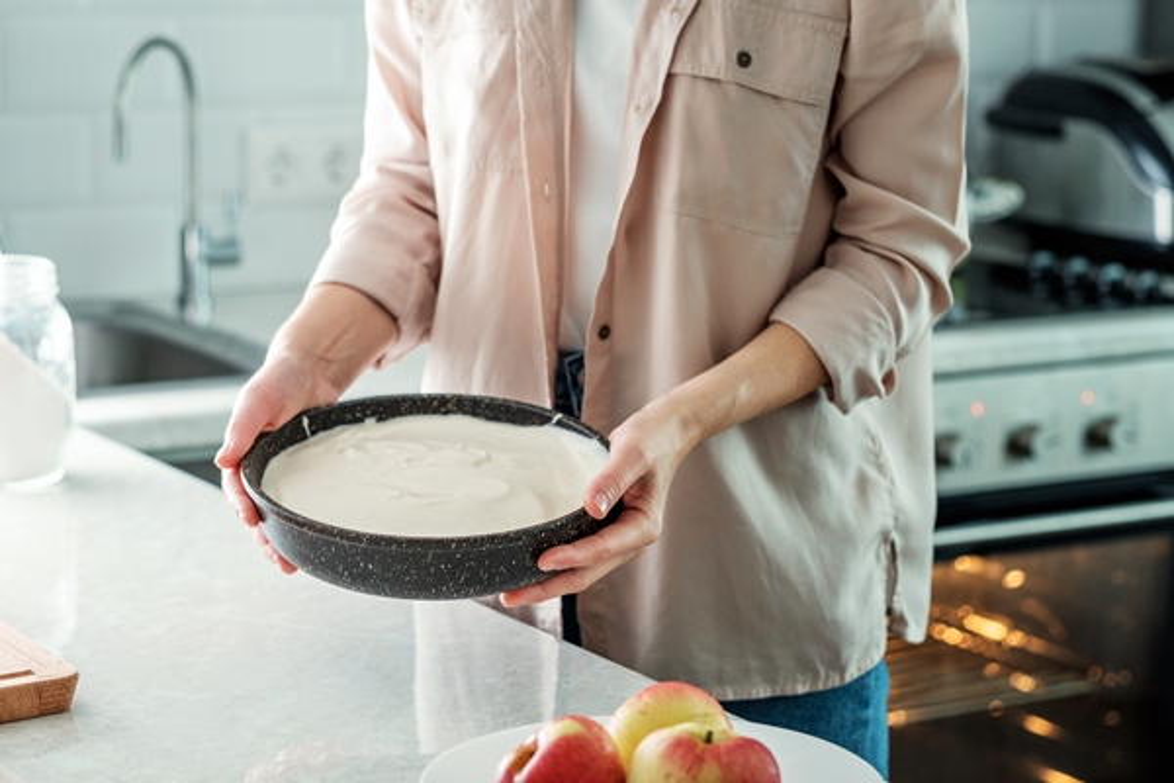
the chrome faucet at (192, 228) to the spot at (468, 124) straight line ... 3.4 ft
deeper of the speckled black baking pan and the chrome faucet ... the chrome faucet
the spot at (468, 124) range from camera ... 7.4 ft
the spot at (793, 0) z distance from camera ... 7.1 ft
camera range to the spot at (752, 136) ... 7.1 ft
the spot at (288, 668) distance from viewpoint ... 6.5 ft
